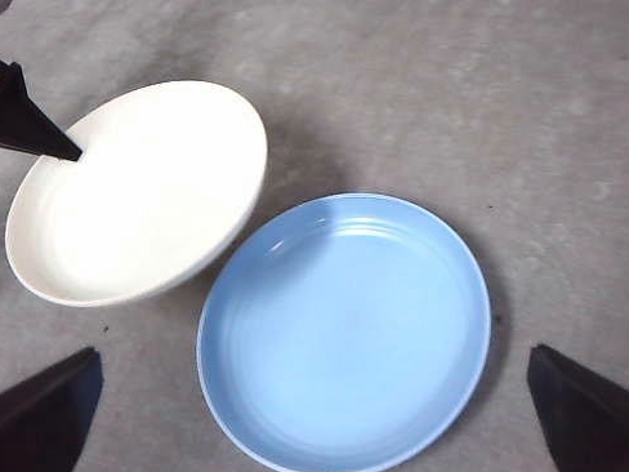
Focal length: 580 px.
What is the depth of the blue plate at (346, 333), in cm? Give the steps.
Physical span ≈ 19.4 cm
Edges: (258, 460), (431, 213)
Span in pixels = sqrt((431 - 258)^2 + (460 - 213)^2) = 302 px
Distance = focal length * physical span / span in pixels = 580 * 19.4 / 302 = 37.3 cm
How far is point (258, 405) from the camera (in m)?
0.38
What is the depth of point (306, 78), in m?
0.55
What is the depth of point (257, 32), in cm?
60.9
